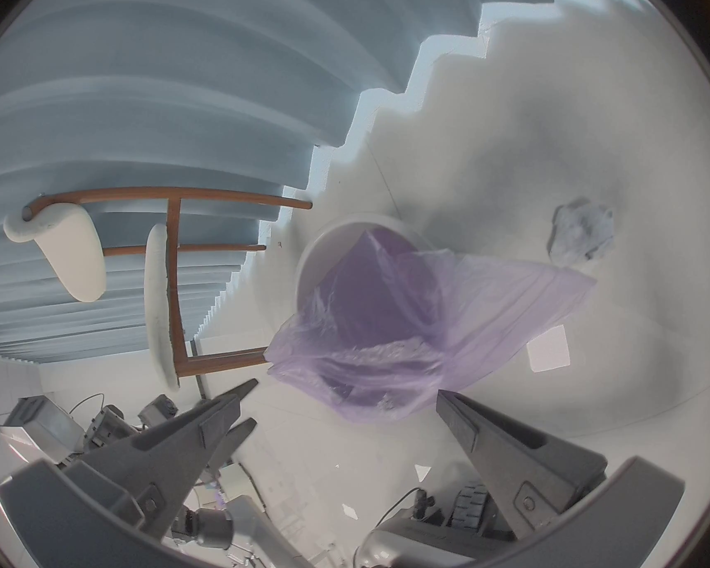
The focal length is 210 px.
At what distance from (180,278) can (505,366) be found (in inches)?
51.08

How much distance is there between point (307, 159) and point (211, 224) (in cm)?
43.7

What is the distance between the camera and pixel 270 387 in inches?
36.95

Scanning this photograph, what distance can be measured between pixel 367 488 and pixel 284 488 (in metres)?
0.986

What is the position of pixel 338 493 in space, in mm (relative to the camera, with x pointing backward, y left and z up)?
(-637, 52, -843)

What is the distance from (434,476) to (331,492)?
1.879 ft

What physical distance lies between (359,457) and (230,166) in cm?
89.5

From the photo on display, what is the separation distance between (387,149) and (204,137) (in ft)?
1.394

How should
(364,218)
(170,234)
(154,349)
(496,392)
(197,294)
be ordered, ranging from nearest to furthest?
(364,218) < (154,349) < (496,392) < (170,234) < (197,294)

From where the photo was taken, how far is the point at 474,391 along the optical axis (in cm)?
34.9

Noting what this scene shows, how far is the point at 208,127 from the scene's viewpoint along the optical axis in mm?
361

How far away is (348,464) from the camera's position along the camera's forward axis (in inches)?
23.11

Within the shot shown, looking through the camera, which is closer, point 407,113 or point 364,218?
point 364,218

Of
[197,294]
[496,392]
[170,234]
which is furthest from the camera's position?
[197,294]

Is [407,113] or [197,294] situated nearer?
[407,113]

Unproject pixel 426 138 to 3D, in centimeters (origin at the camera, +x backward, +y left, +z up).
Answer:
(-39.8, -15.5, 30.6)

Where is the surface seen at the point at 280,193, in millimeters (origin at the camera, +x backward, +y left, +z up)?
(-697, 258, 318)

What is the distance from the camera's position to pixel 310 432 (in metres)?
0.725

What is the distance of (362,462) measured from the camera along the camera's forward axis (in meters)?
0.544

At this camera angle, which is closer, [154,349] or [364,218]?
[364,218]

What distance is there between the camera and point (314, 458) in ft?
2.384

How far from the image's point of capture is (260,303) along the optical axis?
95.1cm

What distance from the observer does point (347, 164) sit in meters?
0.550
